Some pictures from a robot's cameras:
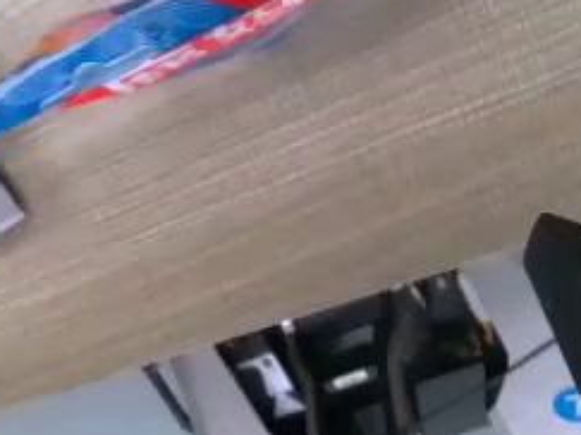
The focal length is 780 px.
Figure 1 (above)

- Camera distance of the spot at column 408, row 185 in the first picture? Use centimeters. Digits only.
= 32.3
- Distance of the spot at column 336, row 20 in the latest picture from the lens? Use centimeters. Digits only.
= 31.0
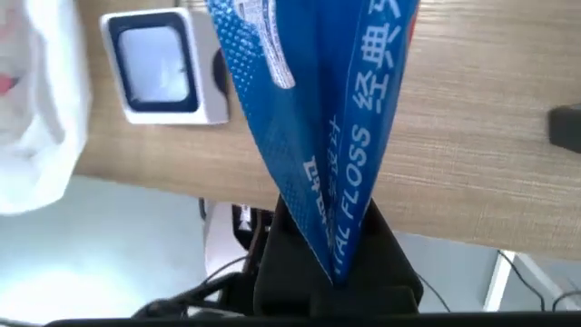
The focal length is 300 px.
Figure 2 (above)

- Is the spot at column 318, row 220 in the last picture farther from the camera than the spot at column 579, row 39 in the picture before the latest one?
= No
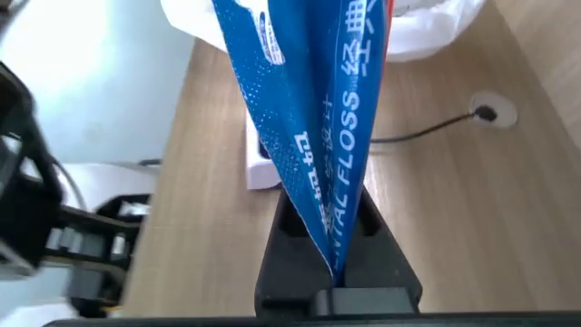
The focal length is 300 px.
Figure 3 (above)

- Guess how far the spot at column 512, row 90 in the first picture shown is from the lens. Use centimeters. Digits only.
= 30.4
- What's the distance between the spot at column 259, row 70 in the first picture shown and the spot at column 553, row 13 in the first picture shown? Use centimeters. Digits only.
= 10.6
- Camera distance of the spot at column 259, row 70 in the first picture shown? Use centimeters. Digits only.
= 32.2
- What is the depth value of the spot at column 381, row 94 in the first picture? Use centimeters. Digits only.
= 31.5
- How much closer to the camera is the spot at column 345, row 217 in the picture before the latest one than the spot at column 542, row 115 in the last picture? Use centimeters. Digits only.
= 27.3
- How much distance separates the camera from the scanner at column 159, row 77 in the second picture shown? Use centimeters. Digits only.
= 25.4
